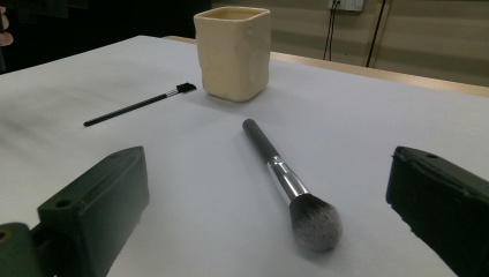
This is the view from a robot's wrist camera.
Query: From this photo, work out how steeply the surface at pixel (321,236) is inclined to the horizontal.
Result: 65°
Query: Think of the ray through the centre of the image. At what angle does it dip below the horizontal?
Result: 36°
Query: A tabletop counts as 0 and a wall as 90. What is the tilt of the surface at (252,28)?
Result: 89°
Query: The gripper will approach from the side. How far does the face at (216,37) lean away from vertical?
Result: 2°
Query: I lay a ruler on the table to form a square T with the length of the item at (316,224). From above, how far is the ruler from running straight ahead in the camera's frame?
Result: 75°
